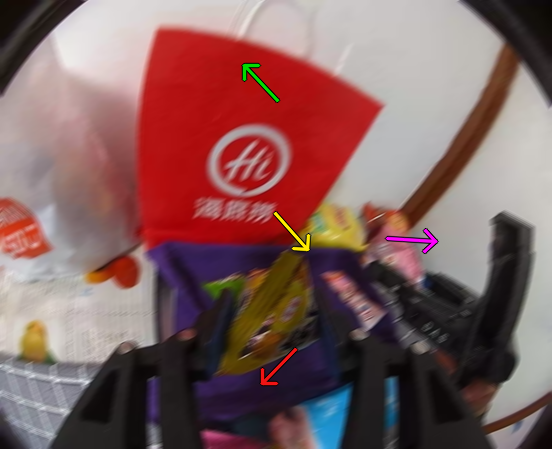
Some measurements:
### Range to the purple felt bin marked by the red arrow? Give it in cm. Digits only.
20.0

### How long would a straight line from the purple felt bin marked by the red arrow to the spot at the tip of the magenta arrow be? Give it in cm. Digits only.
63.2

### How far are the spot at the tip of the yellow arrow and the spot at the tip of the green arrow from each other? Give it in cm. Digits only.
27.1

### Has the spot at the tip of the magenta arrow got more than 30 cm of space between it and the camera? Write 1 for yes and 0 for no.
1

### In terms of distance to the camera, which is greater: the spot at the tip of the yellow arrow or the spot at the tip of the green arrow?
spot at the tip of the yellow arrow

